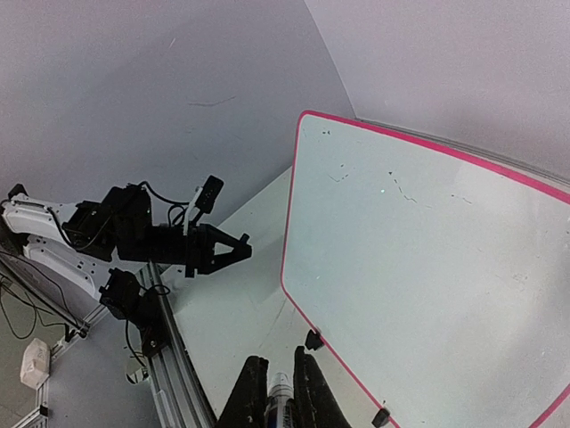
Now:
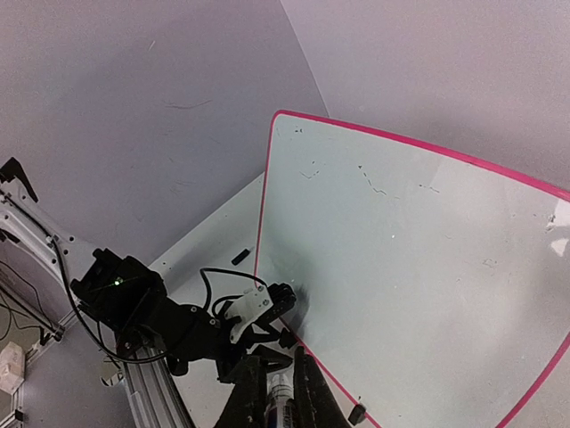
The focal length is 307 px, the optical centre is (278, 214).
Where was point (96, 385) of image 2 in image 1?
[122, 382]
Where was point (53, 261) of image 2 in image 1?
moved
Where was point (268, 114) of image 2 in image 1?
[294, 112]
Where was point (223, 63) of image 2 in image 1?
[245, 59]
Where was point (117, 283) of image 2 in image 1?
moved
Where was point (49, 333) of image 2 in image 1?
[74, 329]
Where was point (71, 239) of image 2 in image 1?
moved
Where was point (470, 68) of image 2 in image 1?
[498, 64]
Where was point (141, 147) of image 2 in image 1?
[164, 145]
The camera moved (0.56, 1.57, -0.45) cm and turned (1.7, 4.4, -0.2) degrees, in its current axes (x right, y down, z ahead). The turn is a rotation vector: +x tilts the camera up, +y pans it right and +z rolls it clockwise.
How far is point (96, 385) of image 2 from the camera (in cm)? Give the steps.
In image 1: (122, 382)
Lens distortion: too large to triangulate
Depth by eye ≈ 50.9 cm
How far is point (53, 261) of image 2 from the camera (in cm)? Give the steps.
In image 1: it moved, so can't triangulate
Depth by eye ≈ 28.7 cm
